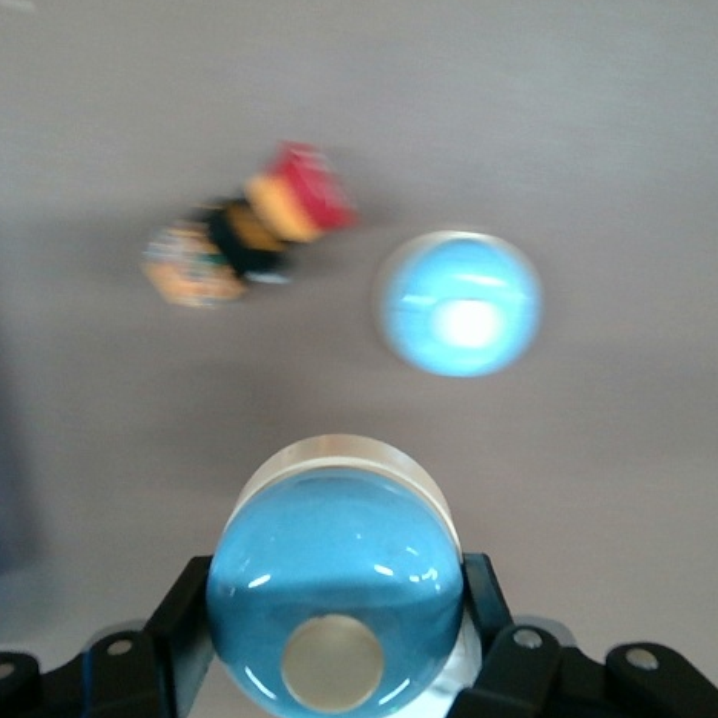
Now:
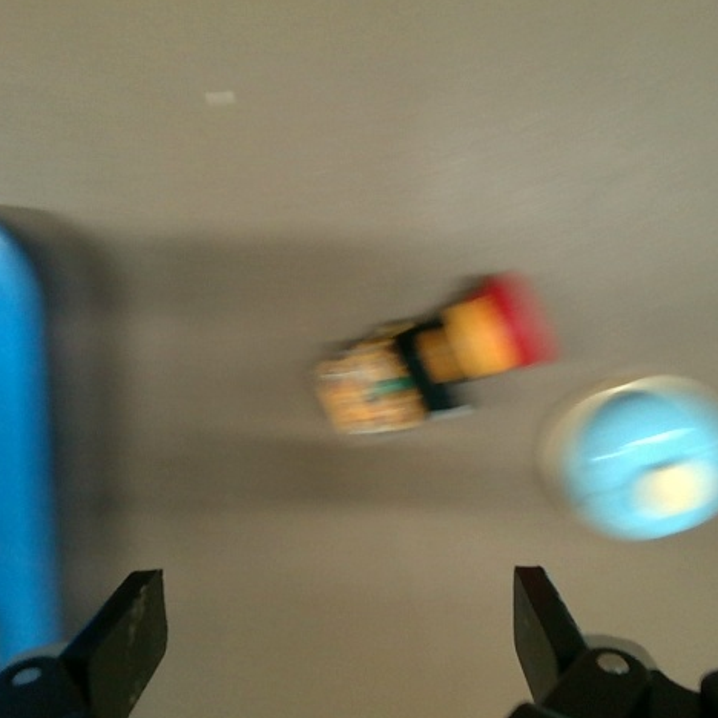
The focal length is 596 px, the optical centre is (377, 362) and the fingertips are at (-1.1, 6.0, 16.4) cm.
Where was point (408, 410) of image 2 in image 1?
[229, 282]
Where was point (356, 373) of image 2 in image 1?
[173, 248]
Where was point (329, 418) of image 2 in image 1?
[160, 294]
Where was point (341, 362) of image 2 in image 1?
[157, 239]
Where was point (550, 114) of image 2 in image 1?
out of view
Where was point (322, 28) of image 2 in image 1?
out of view
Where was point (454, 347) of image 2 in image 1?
[259, 213]
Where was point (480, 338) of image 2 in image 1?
[283, 201]
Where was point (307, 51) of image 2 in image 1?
out of view
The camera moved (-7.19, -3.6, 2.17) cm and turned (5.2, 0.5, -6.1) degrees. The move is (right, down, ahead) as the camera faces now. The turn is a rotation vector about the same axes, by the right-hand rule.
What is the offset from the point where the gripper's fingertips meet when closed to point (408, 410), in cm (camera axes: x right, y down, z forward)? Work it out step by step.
In image 1: (229, 282)
Lens distortion: small
Without the rotation = (229, 282) rotated by (-5.2, -0.5, 6.1) degrees = (231, 321)
Shift in x = 231 − 408 = -177 px
Pixels from centre = 231 − 377 = -146 px
Depth = (focal length × move right − pixels from centre × move ahead) ÷ shift = (596 × (-7.19) − (-146) × 2.17) ÷ (-177) = (-4285.24 − (-316.82)) ÷ (-177) = -3968.42 ÷ (-177) = 22.4 cm
Right of the camera = (x − centre x) × depth ÷ focal length = (408 − 377) × 22.4 ÷ 596 = 1.2 cm
Down from the camera = (y − centre y) × depth ÷ focal length = (410 − 362) × 22.4 ÷ 596 = 1.8 cm
From the fingertips = (right, down, depth) − fingertips = (1.2, 1.8, 22.4) − (-1.1, 6.0, 16.4) = (2.3, -4.2, 6.0) cm
Between the fingers? no
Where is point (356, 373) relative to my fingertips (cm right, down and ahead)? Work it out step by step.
In image 1: (173, 248)
Lens distortion: small
Without the rotation = (173, 248) rotated by (-5.2, -0.5, 6.1) degrees = (180, 282)
Shift in x = 180 − 356 = -176 px
Pixels from centre = 180 − 377 = -197 px
Depth = (focal length × move right − pixels from centre × move ahead) ÷ shift = (596 × (-7.19) − (-197) × 2.17) ÷ (-176) = (-4285.24 − (-427.49)) ÷ (-176) = -3857.75 ÷ (-176) = 21.9 cm
Right of the camera = (x − centre x) × depth ÷ focal length = (356 − 377) × 21.9 ÷ 596 = -0.8 cm
Down from the camera = (y − centre y) × depth ÷ focal length = (373 − 362) × 21.9 ÷ 596 = 0.4 cm
From the fingertips = (right, down, depth) − fingertips = (-0.8, 0.4, 21.9) − (-1.1, 6.0, 16.4) = (0.3, -5.6, 5.5) cm
Between the fingers? no
